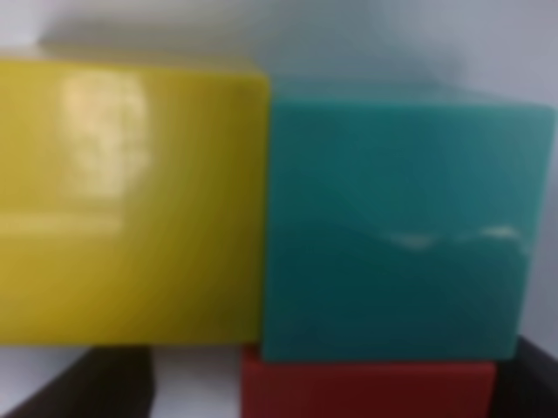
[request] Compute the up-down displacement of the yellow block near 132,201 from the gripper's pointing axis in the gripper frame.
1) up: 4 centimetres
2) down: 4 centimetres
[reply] 1)
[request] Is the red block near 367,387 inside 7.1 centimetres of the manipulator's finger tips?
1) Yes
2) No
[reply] 1)
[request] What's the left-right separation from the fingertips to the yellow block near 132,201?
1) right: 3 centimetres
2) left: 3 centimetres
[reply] 2)
